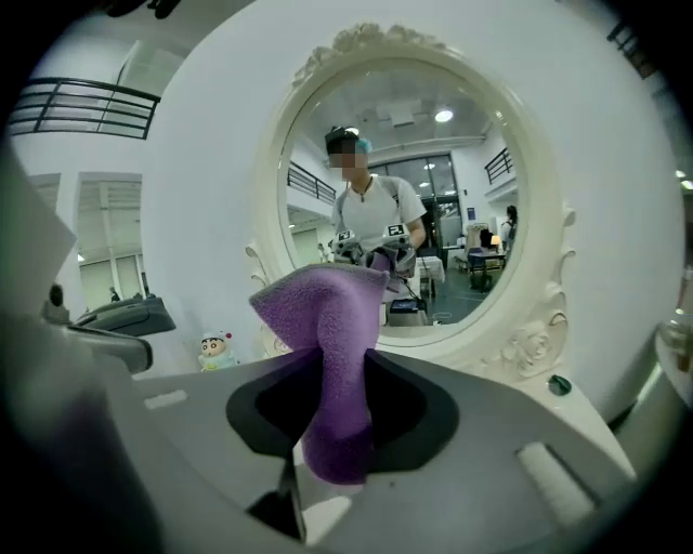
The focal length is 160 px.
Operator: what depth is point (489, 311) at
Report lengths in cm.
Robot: about 22.4 cm
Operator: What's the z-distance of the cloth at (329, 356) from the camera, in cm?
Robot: about 9.0 cm
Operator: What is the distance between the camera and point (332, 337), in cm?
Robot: about 9.5 cm
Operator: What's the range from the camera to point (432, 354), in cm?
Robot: about 25.8 cm
